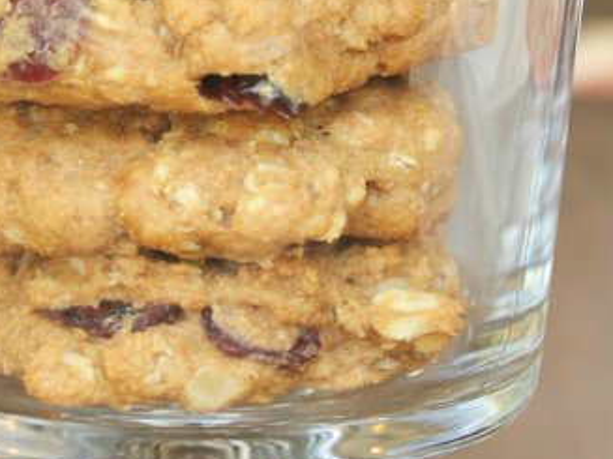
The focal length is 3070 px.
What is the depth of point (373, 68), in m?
0.357
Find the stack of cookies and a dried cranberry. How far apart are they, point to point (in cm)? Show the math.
Stack of cookies: pixel (190, 75), depth ≈ 34.4 cm
Dried cranberry: pixel (113, 317), depth ≈ 35.9 cm
Difference in the image plane ≈ 3.0 cm
Depth difference = 35.9 - 34.4 = 1.5 cm
Distance = sqrt(difference in the image plane^2 + depth difference^2) = sqrt(3.0^2 + 1.5^2) = 3.4 cm
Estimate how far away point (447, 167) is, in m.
0.368
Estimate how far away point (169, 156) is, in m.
0.350
